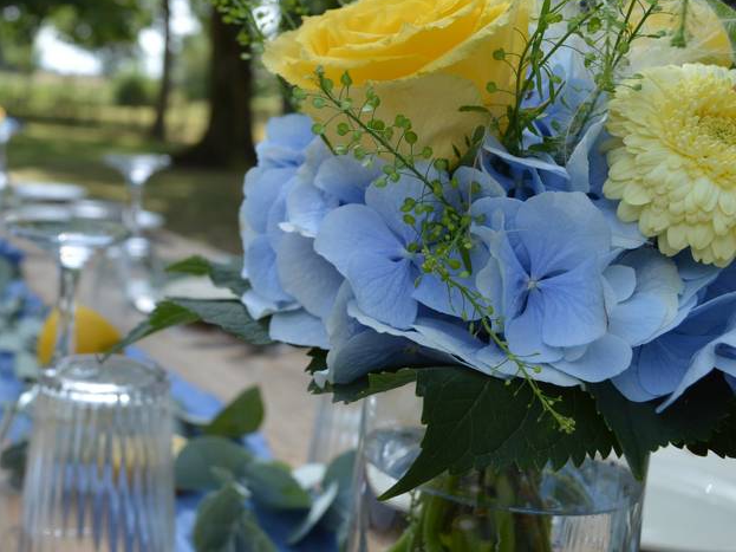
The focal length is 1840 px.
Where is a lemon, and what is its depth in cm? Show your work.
Location: (83, 333)
Endpoints: (39, 339), (116, 329)
Apparent size = √((116 − 39)² + (339 − 329)²) = 78 px
True size ≈ 5.9 cm
Depth = focal length × true size / apparent size = 1840 × 5.9 / 78 = 139.2 cm
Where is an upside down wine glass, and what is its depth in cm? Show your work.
Location: (134, 222)
Endpoints: (136, 154), (143, 312)
Apparent size = √((143 − 136)² + (312 − 154)²) = 158 px
True size ≈ 16.9 cm
Depth = focal length × true size / apparent size = 1840 × 16.9 / 158 = 196.8 cm
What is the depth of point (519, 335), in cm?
101.4
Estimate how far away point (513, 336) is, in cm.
101.4
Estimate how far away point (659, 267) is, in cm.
101.7
